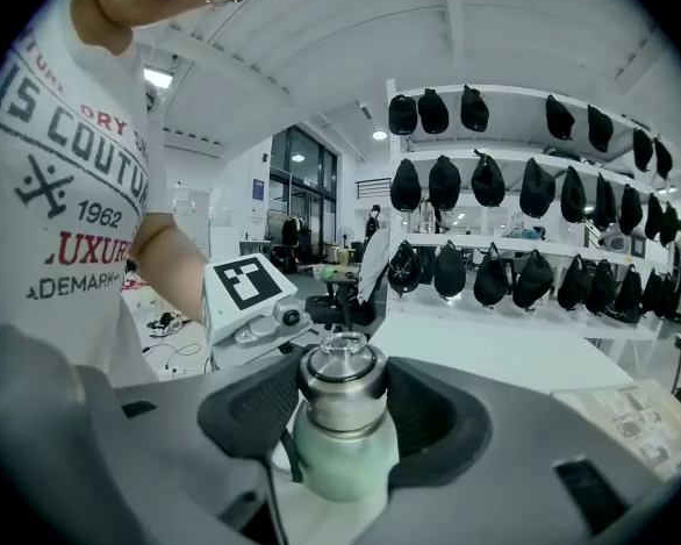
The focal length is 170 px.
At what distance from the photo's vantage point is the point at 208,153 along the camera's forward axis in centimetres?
234.1

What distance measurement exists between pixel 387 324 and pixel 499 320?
671 millimetres

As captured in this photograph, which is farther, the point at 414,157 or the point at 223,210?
the point at 223,210

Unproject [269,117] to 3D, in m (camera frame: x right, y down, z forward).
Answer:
(-0.998, -2.129, 1.855)

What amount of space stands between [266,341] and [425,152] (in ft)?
3.22

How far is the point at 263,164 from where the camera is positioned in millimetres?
3466

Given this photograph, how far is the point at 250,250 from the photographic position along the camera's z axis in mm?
3484

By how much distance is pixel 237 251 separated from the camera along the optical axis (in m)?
2.95

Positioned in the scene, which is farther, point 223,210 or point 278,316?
point 223,210

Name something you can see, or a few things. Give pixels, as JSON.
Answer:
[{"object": "bottle", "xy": [339, 457]}]

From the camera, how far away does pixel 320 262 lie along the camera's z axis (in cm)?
520.4

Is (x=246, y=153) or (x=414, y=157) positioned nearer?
(x=414, y=157)

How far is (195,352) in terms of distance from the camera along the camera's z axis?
51.30 inches

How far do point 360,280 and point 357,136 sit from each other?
6.05 metres

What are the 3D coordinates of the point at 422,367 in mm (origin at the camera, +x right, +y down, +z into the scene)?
(45, 53, 85)

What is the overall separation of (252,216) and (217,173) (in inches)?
44.20

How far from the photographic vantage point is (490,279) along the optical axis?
0.60 meters

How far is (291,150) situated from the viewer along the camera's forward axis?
4.47m
